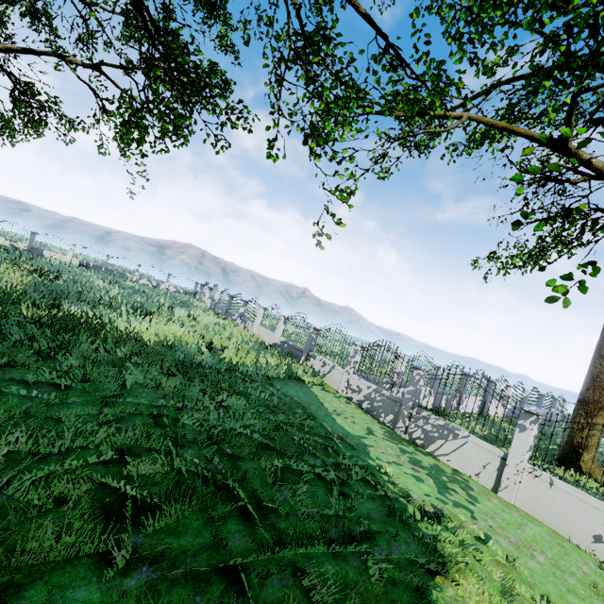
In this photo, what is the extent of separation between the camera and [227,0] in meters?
21.2

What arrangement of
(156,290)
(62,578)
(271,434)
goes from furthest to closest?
(156,290) → (271,434) → (62,578)

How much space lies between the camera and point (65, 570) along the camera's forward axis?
272 cm

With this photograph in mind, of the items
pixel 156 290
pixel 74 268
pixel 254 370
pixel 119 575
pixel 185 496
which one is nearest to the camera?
pixel 119 575

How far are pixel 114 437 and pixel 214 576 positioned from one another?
2848mm

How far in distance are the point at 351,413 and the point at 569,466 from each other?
33.3ft

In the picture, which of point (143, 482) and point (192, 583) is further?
point (143, 482)

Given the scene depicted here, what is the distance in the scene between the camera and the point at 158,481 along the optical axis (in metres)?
4.20

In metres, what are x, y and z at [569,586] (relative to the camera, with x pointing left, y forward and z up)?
(-4.22, 4.76, -4.49)

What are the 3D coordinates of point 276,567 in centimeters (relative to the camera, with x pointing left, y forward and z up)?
(30, 343, -302)

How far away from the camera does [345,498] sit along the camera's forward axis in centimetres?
522

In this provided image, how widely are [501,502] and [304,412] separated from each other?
203 inches

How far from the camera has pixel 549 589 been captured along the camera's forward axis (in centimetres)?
454

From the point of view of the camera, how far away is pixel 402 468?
7.20m

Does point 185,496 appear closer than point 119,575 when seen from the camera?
No

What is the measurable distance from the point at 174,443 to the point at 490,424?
17624 mm

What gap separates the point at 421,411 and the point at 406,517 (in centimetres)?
519

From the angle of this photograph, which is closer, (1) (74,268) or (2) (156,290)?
(1) (74,268)

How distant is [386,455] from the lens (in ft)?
25.2

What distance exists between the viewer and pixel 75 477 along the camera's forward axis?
12.5 ft

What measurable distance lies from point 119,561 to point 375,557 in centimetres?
306

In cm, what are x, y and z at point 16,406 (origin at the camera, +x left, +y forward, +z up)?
(452, 478, -165)

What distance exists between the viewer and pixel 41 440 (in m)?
4.12
